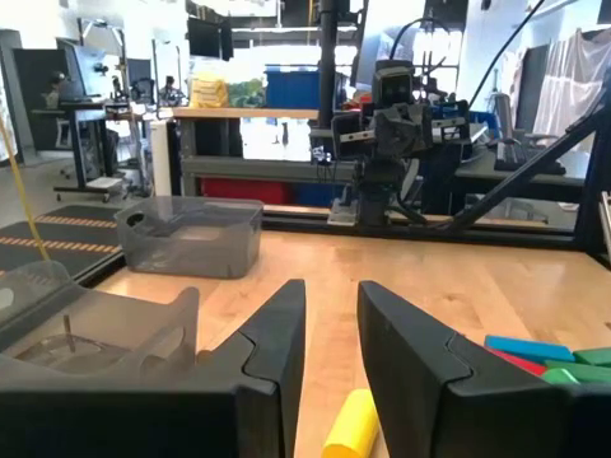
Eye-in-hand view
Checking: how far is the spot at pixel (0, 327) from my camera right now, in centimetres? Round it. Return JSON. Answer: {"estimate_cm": 39}
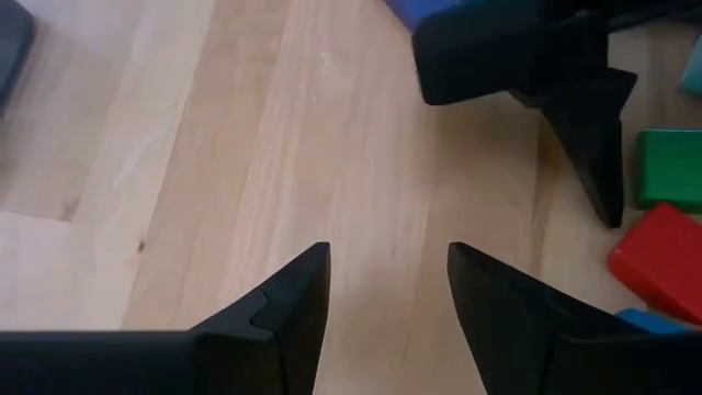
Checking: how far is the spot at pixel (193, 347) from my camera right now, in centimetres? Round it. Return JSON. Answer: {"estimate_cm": 4}
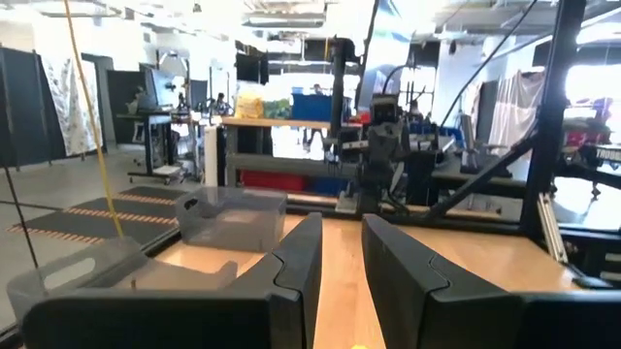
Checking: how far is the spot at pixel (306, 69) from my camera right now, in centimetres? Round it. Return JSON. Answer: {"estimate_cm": 427}
